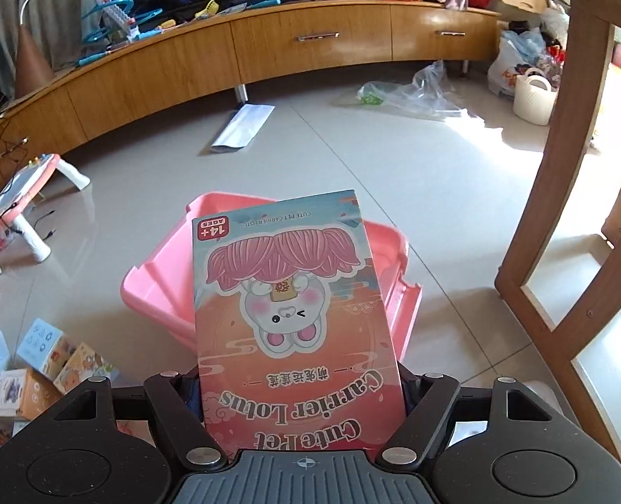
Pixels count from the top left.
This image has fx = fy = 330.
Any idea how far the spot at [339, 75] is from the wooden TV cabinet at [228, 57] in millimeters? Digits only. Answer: 527
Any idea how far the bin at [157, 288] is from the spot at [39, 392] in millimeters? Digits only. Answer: 265
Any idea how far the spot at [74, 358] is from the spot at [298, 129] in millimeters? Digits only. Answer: 758
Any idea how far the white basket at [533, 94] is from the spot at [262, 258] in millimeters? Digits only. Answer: 1128
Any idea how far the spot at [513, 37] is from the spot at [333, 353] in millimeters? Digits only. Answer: 1400
